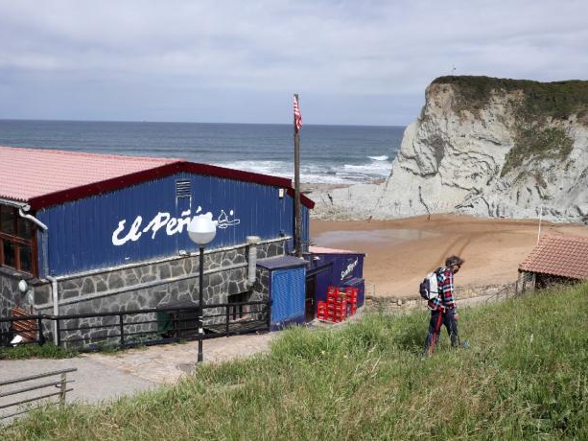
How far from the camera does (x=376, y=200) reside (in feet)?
161

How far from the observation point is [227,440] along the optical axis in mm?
5396

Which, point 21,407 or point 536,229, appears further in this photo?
point 536,229

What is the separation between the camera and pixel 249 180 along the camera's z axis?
1793cm

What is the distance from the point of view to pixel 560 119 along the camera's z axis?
148 ft

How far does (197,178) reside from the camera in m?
16.3

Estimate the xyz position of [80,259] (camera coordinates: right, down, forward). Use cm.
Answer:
(-494, 90, 1367)

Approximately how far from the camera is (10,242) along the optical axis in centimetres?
1408

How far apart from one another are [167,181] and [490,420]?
1158 cm

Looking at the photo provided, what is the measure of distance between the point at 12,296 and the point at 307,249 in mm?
10011

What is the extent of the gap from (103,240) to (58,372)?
21.4 ft

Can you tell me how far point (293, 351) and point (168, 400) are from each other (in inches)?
116

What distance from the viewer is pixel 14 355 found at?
12.0m

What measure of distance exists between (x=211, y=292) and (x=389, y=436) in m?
12.3

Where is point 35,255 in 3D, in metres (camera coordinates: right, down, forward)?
(-5.75, 0.78, 13.15)

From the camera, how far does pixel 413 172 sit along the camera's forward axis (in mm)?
49788

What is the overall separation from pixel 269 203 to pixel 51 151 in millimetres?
7336

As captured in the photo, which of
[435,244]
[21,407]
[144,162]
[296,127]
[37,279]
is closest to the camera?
[21,407]

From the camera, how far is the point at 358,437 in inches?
209

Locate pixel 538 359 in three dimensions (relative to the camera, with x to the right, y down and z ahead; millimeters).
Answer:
(2799, 1586, 6763)

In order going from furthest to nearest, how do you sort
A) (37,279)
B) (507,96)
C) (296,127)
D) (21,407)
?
(507,96) > (296,127) > (37,279) > (21,407)

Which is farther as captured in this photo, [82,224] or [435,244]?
[435,244]
